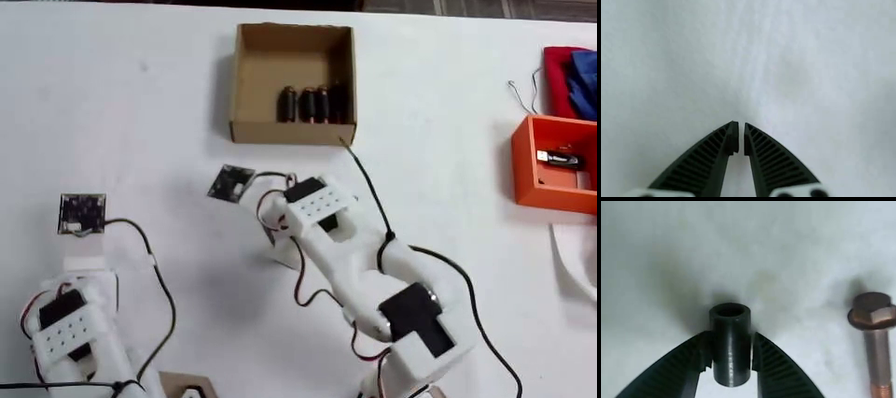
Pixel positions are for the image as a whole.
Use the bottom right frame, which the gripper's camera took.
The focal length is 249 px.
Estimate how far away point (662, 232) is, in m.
0.12
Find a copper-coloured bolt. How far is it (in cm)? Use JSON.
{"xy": [877, 355], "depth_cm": 12.6}
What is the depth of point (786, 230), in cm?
11.6
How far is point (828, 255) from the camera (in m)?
0.12
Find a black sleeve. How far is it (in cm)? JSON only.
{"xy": [730, 338], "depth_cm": 12.3}
